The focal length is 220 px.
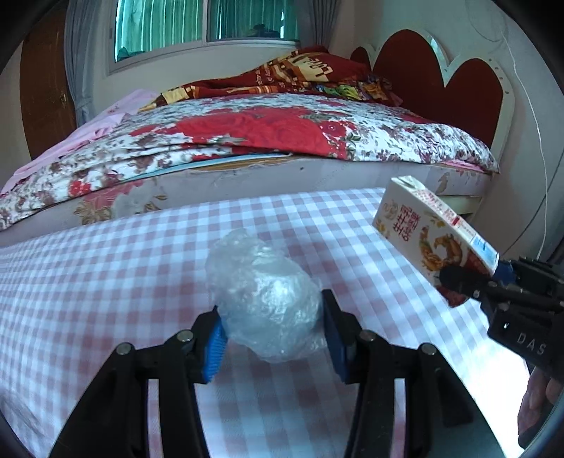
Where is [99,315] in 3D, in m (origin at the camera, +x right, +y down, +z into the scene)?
(-0.183, 0.078, 0.158)

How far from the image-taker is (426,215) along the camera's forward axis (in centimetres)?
12.7

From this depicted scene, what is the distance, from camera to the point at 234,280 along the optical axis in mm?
90

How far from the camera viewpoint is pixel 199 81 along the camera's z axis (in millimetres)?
1047

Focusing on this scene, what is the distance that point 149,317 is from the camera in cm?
16.6

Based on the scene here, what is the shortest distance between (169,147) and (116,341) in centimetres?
29.1

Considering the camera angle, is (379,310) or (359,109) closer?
(379,310)

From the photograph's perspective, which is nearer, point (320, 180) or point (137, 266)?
point (137, 266)

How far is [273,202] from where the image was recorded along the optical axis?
0.966ft

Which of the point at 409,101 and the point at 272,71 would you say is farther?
the point at 272,71

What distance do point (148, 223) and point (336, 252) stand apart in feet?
0.806

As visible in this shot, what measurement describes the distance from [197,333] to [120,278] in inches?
7.19

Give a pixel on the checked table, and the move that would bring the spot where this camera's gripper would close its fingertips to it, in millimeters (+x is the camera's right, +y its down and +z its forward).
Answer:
(123, 264), offset (-179, -6, 78)

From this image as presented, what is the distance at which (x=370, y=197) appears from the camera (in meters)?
0.311

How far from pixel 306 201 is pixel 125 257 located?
0.252 metres

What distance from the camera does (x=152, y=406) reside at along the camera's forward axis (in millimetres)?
108

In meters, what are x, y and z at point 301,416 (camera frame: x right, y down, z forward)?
(0.018, 0.123, 0.113)

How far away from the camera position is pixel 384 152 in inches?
14.35
